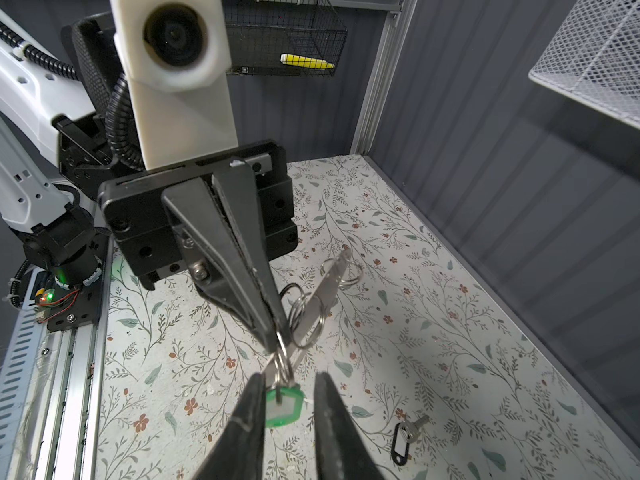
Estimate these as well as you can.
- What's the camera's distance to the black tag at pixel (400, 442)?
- 395 millimeters
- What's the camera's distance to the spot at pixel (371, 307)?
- 530 millimeters
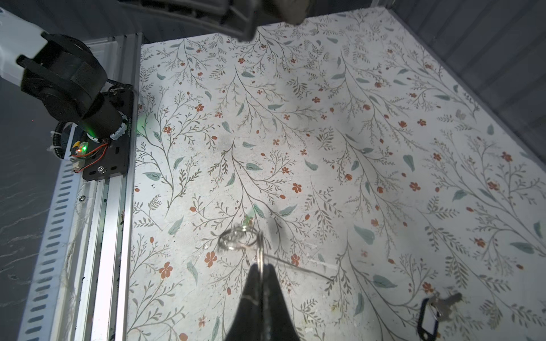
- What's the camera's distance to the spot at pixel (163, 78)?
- 448 millimeters
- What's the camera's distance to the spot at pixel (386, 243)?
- 287 millimeters
